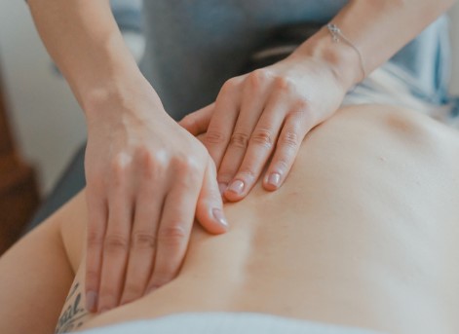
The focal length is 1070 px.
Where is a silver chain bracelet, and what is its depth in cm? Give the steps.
Position in the image: (339, 36)
Edge pixels: (329, 23), (365, 77)
Span in the image = sqrt((365 - 329)^2 + (77 - 23)^2) = 65 px
Actual span ≈ 5.3 cm
Depth = focal length * actual span / span in the image = 1070 * 5.3 / 65 = 87.2 cm
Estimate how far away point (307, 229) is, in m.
0.649
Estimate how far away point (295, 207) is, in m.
0.671
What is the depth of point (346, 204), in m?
0.666
